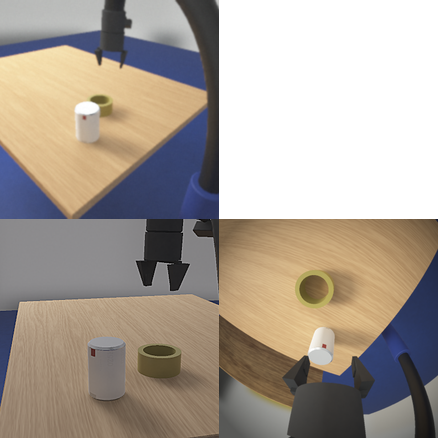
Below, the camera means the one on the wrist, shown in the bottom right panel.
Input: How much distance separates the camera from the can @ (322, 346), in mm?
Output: The camera is 275 millimeters from the can @ (322, 346).
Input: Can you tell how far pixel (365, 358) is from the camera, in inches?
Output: The camera is 62 inches from pixel (365, 358).
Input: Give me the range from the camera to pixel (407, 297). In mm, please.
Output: The depth is 270 millimeters.
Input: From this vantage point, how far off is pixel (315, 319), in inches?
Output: Depth: 14 inches.
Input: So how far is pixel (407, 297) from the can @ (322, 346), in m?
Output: The distance is about 0.31 meters.
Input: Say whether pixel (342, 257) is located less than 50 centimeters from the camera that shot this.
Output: Yes.
